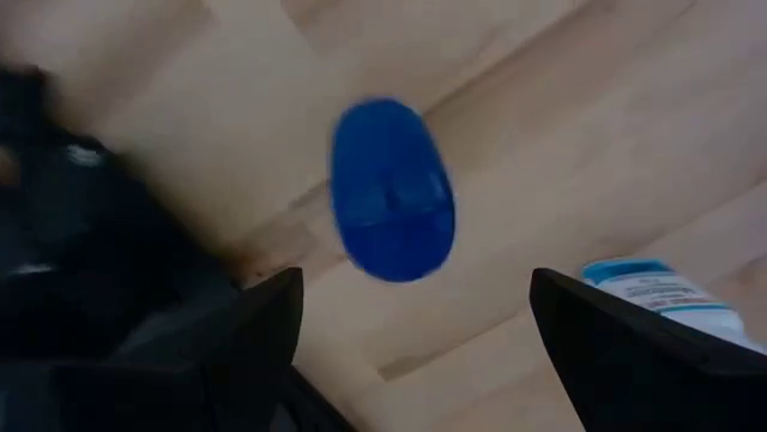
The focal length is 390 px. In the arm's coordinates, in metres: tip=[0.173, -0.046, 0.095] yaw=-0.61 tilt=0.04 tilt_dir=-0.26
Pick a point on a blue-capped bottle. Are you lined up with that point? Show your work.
Blue-capped bottle: pixel (665, 293)
Going straight down, the gripper lands at: (414, 256)
Offset right in the picture ≈ 0.128 m
Offset up in the picture ≈ -0.041 m
Picture right, in the arm's axes = (cos(yaw), sin(yaw)) = (cos(-0.61), sin(-0.61)) = (0.820, -0.573)
Picture up, in the arm's axes = (-sin(yaw), cos(yaw)) = (0.573, 0.820)
Move = offset right * picture right + offset up * picture up = 0.128 * (0.820, -0.573) + (-0.041) * (0.573, 0.820) = (0.081, -0.107) m
Goal = tip + move = (0.173, -0.046) + (0.081, -0.107) = (0.254, -0.153) m
Length of the move = sqrt(0.081^2 + (-0.107)^2) = 0.134 m
Lined up (within 0.02 m)? 0.134 >= 0.02, so no
